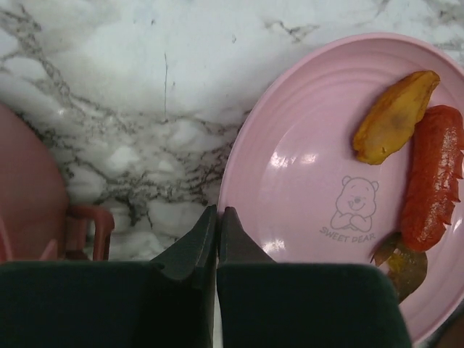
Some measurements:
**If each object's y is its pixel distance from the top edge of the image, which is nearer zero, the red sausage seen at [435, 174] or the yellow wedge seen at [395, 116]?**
the yellow wedge

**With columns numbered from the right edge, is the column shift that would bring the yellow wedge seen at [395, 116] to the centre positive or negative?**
positive

